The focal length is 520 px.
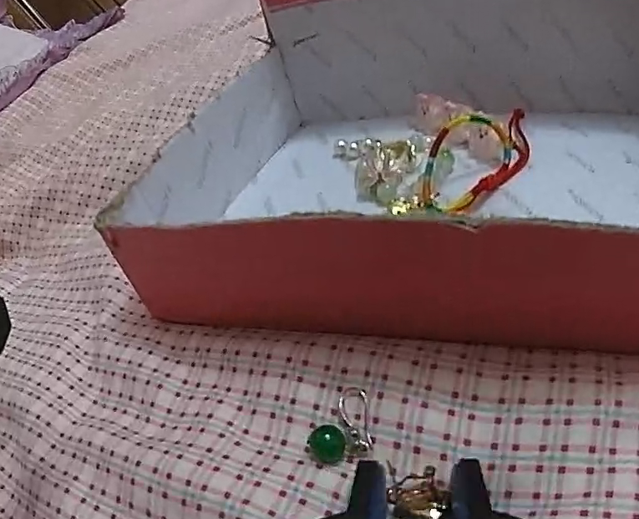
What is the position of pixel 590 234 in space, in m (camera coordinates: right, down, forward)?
(0.053, -0.006, 0.092)

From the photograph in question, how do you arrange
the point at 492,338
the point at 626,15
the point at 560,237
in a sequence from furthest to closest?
the point at 626,15 > the point at 492,338 > the point at 560,237

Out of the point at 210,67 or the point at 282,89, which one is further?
the point at 210,67

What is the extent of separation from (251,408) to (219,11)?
628 millimetres

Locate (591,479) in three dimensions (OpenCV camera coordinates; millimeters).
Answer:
(58, 47, 92)

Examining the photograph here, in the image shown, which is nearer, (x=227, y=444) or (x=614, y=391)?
(x=614, y=391)

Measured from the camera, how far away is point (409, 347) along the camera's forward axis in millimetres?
133

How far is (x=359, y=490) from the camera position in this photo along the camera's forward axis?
9.7 cm

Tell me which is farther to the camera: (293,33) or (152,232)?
(293,33)

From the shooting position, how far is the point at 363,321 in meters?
0.135

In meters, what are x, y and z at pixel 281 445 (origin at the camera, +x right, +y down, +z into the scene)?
(-0.011, 0.046, 0.124)

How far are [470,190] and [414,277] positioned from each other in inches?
2.61

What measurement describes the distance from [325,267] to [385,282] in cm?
1.5

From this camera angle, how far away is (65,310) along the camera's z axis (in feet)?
0.669

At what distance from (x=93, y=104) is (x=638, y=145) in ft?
1.542

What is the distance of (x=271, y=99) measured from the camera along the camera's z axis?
0.247m

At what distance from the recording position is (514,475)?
99 mm

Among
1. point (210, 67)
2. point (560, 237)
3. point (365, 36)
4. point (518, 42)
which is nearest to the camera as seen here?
point (560, 237)

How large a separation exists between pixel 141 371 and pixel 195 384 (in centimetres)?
2.5

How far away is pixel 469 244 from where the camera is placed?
4.13 inches

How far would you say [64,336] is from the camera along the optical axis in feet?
0.623

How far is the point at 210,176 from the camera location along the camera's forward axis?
0.207m

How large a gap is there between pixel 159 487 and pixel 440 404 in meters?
0.077
